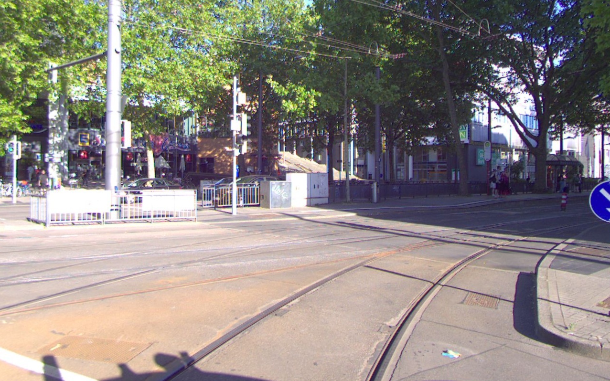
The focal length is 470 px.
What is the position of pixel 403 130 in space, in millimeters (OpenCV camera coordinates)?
(11203, -6653, 54933)

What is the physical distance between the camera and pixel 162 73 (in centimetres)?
2945

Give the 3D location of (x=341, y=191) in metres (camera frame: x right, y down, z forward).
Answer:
(1.77, 0.05, 24.03)

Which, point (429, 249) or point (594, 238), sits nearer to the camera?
point (429, 249)

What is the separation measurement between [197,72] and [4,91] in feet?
44.0

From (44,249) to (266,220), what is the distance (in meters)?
6.80

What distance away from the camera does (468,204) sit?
22.6 meters

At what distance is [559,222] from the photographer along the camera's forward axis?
48.9 ft

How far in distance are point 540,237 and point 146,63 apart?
78.0ft

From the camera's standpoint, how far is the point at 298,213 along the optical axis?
16.4 m

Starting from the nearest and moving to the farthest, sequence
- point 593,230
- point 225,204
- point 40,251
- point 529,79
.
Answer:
point 40,251 < point 593,230 < point 225,204 < point 529,79

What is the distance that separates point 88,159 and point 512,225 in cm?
5434

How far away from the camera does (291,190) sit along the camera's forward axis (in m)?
20.7

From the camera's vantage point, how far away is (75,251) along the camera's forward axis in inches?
330

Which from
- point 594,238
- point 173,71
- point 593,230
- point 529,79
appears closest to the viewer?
point 594,238

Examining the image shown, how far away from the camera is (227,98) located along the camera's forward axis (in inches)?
1581

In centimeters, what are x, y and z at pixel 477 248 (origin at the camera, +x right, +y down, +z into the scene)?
(335, 108, 962)

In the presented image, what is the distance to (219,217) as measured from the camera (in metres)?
14.4

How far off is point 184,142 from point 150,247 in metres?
59.9

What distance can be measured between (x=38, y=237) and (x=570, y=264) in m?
10.2

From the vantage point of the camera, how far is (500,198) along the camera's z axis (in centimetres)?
2595

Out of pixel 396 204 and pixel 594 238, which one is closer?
pixel 594 238

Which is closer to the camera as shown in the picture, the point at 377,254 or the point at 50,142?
the point at 377,254
